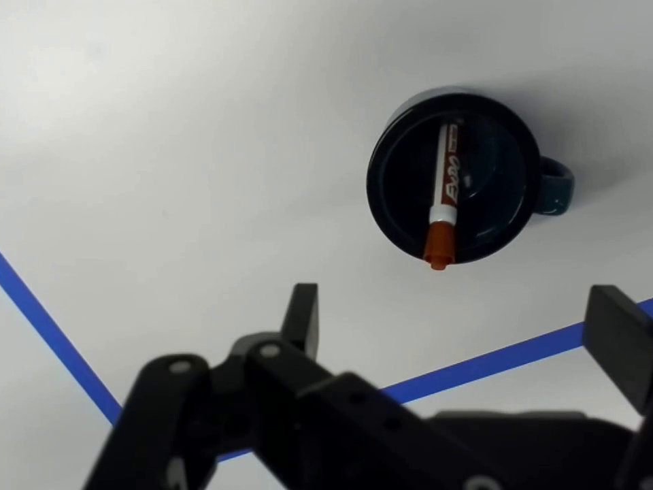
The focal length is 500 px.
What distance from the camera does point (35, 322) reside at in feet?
1.618

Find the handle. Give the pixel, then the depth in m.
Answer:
[556,194], 0.303 m

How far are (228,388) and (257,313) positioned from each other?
0.347 meters

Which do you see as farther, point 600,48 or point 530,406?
point 530,406

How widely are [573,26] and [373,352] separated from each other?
0.991 feet

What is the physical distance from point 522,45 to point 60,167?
371mm

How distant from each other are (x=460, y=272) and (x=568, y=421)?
0.328 meters

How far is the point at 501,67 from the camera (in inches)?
13.60

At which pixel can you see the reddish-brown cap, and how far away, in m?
[439,244], 0.298 m

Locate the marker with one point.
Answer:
[445, 191]

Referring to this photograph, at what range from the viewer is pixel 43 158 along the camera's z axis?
1.388 ft

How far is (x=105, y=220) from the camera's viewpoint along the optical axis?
439 millimetres

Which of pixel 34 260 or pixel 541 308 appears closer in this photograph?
pixel 541 308

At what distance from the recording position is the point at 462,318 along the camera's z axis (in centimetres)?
42.6

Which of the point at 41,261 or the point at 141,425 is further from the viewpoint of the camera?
the point at 41,261

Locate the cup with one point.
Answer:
(497,159)

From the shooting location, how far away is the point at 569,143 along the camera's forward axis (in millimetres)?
359

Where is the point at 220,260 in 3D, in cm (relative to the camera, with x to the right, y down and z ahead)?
(-9.1, 1.4, 43.9)

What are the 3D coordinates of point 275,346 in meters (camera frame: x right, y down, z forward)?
(-0.012, 0.024, 0.117)

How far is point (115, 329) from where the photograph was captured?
48.4cm

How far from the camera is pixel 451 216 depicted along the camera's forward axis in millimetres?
305
